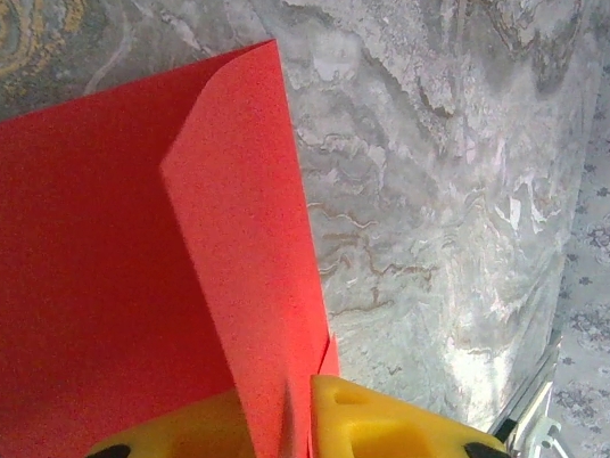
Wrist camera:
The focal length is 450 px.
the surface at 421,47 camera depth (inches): 7
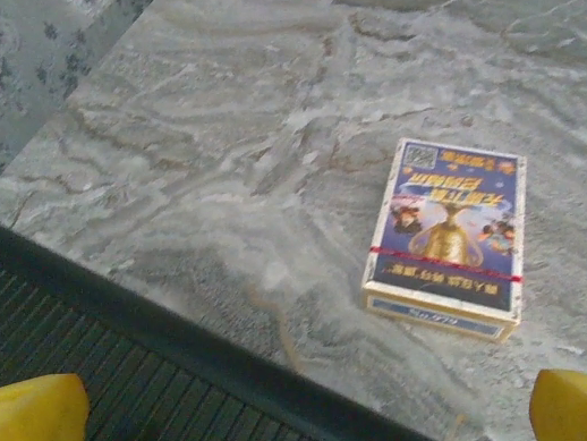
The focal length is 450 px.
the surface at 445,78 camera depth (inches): 11
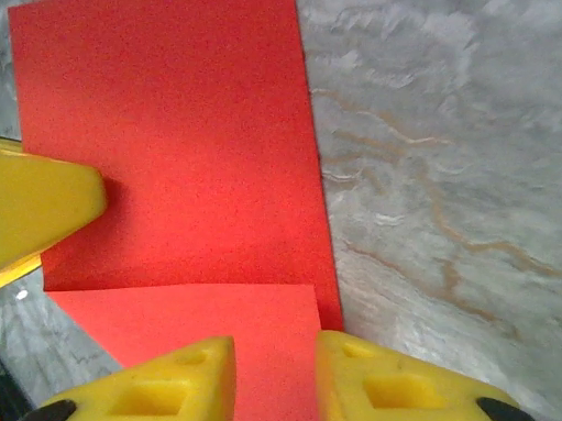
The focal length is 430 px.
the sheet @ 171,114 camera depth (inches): 5
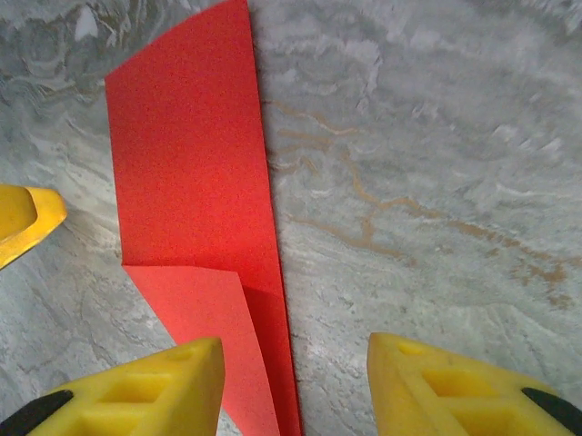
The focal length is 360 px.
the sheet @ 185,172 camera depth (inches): 6
